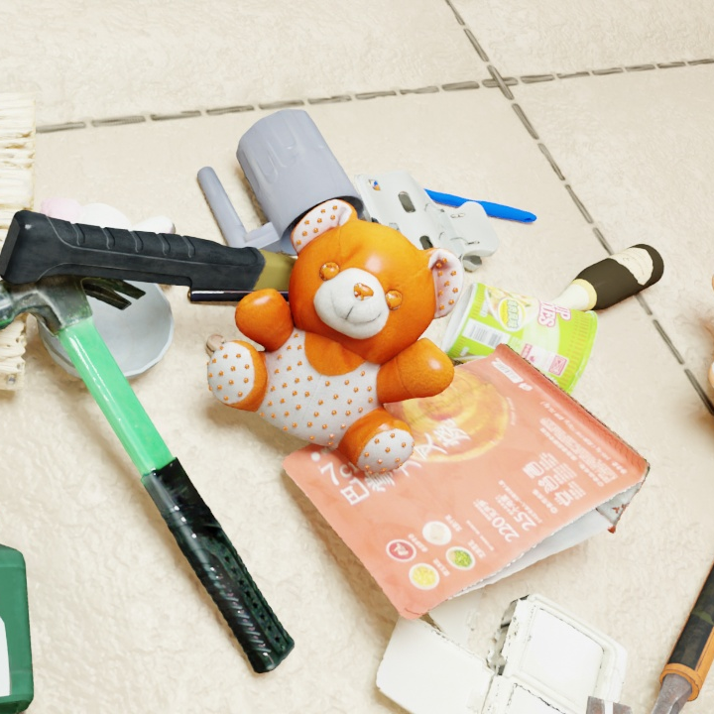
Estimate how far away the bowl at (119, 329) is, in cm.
70.9
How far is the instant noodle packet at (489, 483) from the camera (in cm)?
68.8
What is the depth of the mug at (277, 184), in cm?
81.8
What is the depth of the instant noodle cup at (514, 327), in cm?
80.3
